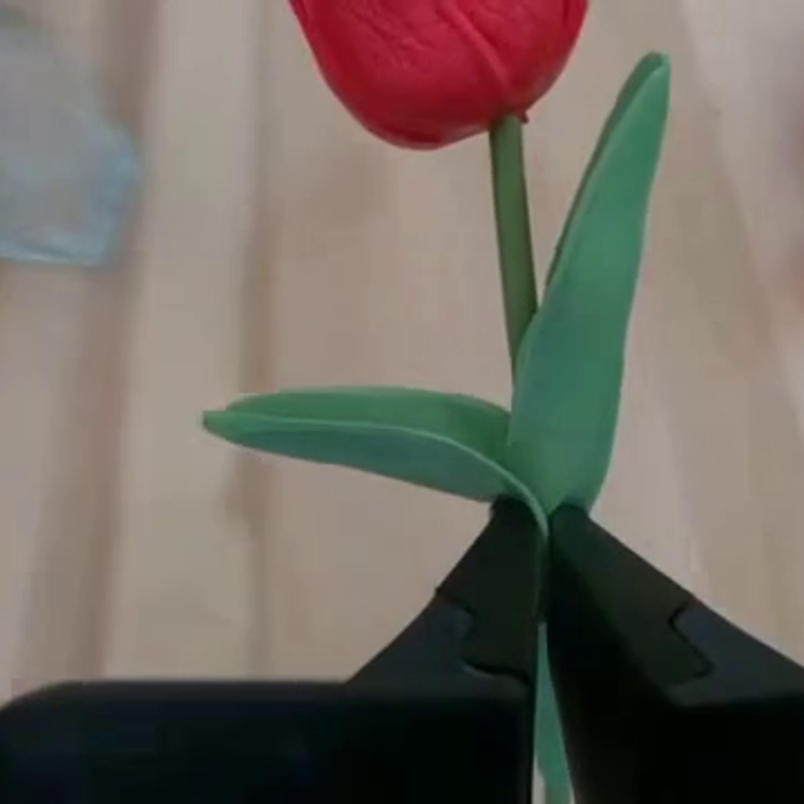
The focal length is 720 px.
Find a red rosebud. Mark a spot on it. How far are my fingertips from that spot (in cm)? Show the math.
Where the fingertips would meet: pixel (546, 528), depth ≈ 10.9 cm
Red rosebud: pixel (438, 65), depth ≈ 10.4 cm
Forward = object depth - fingertip depth = 10.4 - 10.9 = -0.5 cm
Right of the fingertips ≈ -1.6 cm
Down from the fingertips ≈ -6.8 cm
Distance = √(forward² + right² + down²) = √((-0.5)² + (-1.6)² + (-6.8)²) = 7.0 cm
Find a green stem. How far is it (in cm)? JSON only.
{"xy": [508, 137], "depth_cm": 11.3}
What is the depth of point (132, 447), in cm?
23.9
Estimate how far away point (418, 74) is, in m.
0.104
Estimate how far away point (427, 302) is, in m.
0.268
